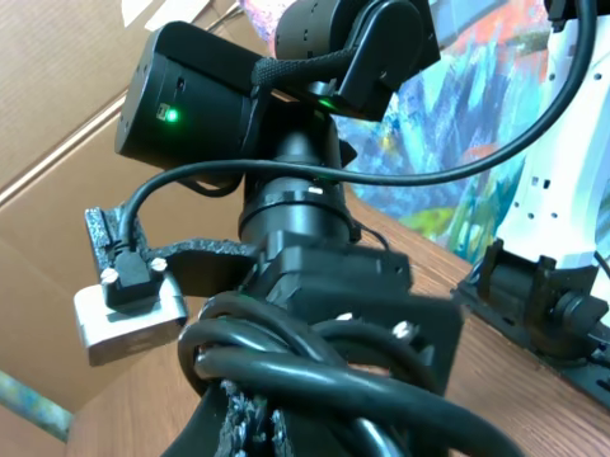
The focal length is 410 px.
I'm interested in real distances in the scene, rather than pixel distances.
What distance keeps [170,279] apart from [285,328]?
0.326 feet

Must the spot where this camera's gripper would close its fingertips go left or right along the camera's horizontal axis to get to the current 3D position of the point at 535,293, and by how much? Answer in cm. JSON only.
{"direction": "right", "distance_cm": 20.5}

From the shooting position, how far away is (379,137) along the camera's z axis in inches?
37.55

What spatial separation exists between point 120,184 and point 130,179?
0.068 ft

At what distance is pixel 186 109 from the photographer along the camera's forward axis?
0.191 meters

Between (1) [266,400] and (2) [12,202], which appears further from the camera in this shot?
(2) [12,202]

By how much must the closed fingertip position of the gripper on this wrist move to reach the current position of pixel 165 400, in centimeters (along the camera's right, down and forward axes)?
(-25.3, 29.1, 66.0)

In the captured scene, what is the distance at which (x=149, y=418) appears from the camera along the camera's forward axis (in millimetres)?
742

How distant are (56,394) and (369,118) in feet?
3.102

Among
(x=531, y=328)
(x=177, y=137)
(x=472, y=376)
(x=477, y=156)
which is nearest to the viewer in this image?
(x=177, y=137)

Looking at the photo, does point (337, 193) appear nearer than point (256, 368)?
No

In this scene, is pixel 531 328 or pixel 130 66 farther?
pixel 130 66

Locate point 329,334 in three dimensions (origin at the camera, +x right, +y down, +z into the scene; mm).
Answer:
(7, 31, 122)

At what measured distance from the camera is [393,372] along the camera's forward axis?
0.446 feet

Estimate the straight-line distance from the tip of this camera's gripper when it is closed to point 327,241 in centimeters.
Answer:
7.3

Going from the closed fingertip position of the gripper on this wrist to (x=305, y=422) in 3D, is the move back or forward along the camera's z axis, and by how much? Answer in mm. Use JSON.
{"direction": "back", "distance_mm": 31}

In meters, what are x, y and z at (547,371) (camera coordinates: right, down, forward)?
(0.265, 0.158, 0.476)

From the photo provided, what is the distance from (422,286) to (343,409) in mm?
613

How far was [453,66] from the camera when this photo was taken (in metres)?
0.961

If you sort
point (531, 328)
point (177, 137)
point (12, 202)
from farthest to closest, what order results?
point (12, 202) → point (531, 328) → point (177, 137)

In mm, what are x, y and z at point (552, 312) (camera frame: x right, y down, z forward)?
(209, 72, 369)

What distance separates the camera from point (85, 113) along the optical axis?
0.681 metres

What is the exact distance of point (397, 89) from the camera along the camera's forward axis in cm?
21.8

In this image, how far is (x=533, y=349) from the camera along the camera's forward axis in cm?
47.7

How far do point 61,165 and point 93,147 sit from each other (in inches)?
2.50

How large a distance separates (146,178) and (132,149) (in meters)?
0.608

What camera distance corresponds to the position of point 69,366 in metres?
0.831
